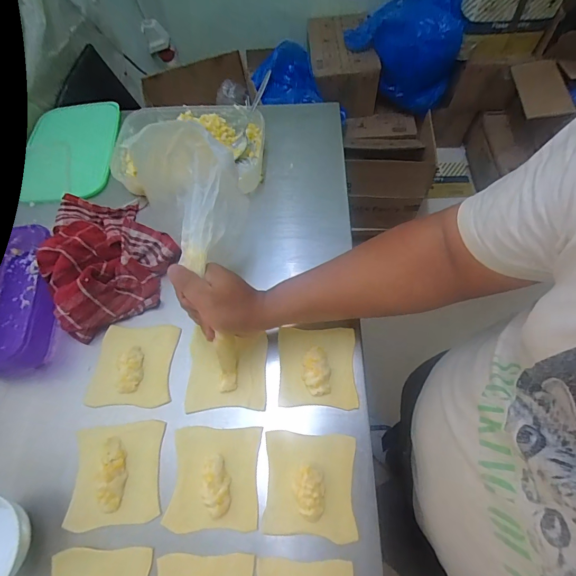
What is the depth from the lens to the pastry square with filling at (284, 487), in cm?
39.0
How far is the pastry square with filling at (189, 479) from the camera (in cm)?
39.8
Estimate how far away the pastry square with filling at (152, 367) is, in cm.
46.3
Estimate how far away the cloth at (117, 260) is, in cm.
52.7
